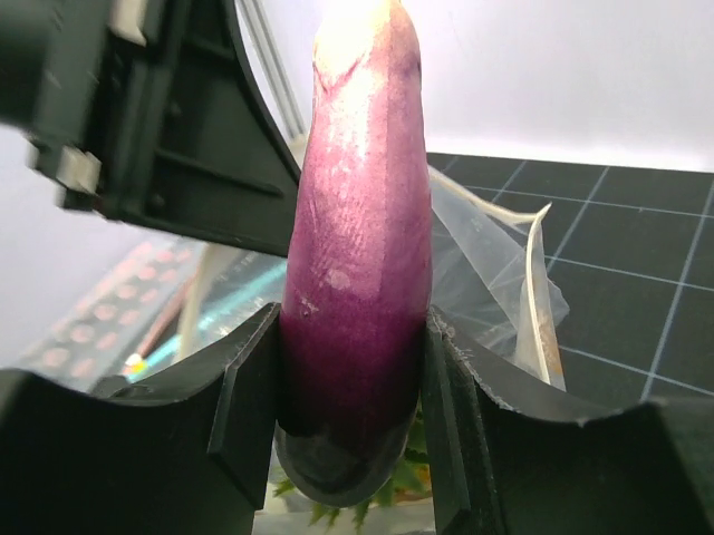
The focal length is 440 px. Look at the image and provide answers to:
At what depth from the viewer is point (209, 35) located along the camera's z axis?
14.5 cm

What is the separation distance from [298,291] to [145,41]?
0.085 m

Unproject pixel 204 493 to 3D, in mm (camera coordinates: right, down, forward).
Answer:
(-26, 38, 72)

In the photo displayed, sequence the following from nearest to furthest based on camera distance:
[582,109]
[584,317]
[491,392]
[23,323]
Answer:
[491,392], [584,317], [582,109], [23,323]

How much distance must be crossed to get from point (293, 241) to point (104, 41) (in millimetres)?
76

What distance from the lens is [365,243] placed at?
10.8 cm

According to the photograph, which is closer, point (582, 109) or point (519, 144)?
point (582, 109)

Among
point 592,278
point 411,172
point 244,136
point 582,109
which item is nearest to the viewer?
point 411,172

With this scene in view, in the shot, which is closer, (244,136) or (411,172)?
(411,172)

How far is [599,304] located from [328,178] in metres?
0.360

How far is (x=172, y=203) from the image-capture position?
5.81 inches

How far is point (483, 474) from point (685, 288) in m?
0.404

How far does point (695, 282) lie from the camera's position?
37.6 cm

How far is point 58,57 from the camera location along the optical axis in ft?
0.368

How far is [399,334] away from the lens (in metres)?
0.114

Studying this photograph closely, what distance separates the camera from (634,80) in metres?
0.487

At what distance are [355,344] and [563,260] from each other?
1.282ft

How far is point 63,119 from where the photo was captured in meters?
0.114

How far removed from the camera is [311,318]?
0.373 ft

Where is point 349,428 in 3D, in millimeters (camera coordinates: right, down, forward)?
(-2, 44, 118)

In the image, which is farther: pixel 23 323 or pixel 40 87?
pixel 23 323

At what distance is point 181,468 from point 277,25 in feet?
2.747

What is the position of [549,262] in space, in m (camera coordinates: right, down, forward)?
(0.194, -0.004, 0.443)
